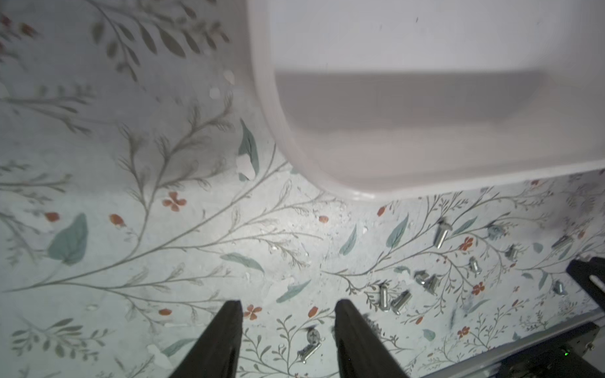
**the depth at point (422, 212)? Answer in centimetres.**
18.8

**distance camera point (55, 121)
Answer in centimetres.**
10.3

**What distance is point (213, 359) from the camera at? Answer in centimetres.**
6.4

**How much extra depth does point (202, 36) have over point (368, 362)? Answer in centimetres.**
4.6

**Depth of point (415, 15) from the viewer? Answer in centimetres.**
12.7

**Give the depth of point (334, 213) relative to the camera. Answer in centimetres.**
16.5

